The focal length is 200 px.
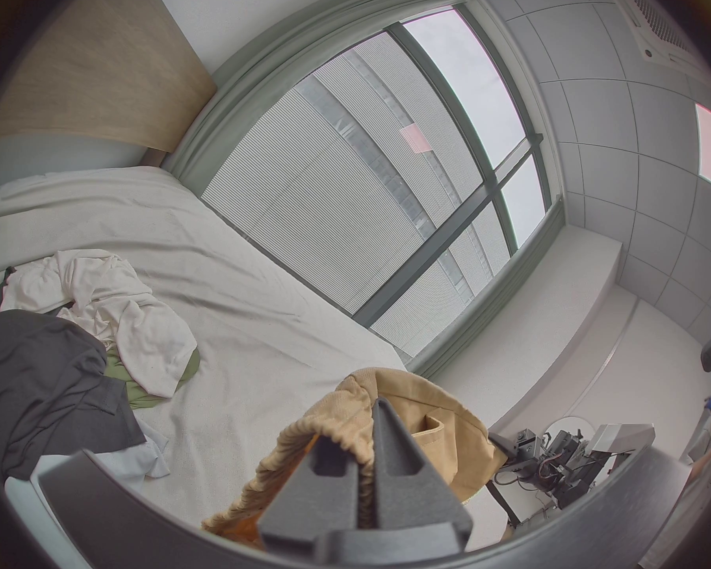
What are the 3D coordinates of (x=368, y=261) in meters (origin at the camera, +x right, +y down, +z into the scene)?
(0.092, -0.169, 1.448)

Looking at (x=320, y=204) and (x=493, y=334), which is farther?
(x=493, y=334)

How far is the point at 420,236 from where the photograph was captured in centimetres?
150.4

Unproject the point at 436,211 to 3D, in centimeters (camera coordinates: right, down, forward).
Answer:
(62.1, -56.6, 145.6)

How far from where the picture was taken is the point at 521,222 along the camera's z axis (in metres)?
1.652

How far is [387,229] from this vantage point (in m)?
1.391

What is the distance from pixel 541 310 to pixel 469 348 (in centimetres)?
83.1

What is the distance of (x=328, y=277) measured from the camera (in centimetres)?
139.6

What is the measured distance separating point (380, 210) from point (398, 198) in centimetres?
15.5

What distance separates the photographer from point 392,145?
1.152 m

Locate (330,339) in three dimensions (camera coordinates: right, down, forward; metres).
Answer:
(-0.108, 0.233, 0.848)

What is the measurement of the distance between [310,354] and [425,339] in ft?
4.748

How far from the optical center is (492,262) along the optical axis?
172.7 cm

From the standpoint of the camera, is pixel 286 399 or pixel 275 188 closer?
pixel 286 399

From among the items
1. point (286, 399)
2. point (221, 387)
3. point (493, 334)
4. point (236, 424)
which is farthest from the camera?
point (493, 334)

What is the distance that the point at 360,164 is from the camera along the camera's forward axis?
3.764 feet

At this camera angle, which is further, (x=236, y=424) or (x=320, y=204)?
(x=320, y=204)

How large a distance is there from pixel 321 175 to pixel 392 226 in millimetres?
593

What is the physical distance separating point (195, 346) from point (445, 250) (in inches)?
62.66

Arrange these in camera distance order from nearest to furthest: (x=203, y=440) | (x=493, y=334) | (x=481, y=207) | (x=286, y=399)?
(x=203, y=440)
(x=286, y=399)
(x=481, y=207)
(x=493, y=334)

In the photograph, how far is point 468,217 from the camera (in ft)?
4.601

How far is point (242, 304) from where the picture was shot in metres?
0.552

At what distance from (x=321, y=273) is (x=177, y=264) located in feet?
3.174
